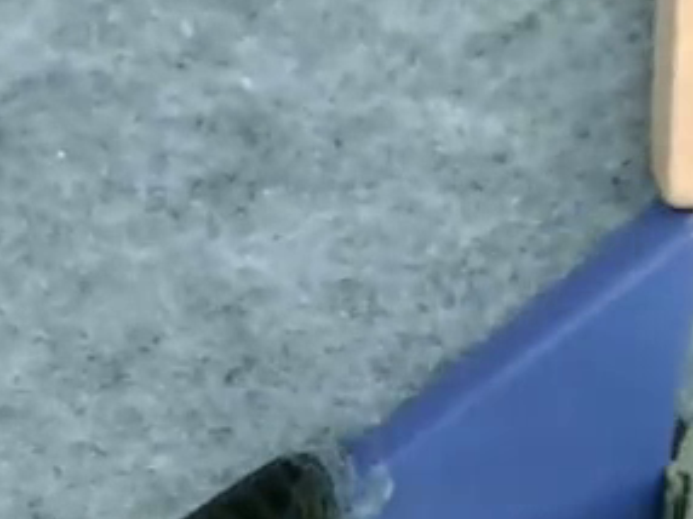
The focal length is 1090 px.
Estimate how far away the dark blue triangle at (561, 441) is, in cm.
11.2
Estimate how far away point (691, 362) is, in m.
0.111
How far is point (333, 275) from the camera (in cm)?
10.7
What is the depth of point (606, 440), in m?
0.108
